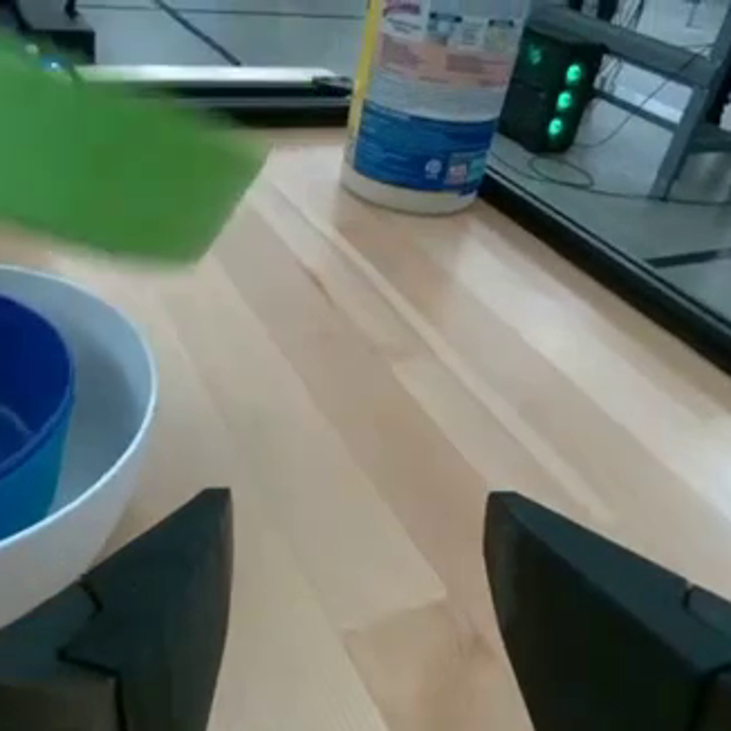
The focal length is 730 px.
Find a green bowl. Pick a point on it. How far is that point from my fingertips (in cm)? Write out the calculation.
Where the fingertips would meet: pixel (370, 527), depth ≈ 10.9 cm
Green bowl: pixel (81, 158), depth ≈ 19.4 cm
Forward = object depth − fingertip depth = 19.4 − 10.9 = 8.5 cm
Right of the fingertips ≈ -6.9 cm
Down from the fingertips ≈ -8.4 cm
Distance = √(forward² + right² + down²) = √(8.5² + (-6.9)² + (-8.4)²) = 13.8 cm
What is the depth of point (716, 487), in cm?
33.5
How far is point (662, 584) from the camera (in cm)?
7.5
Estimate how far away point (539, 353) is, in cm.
40.8
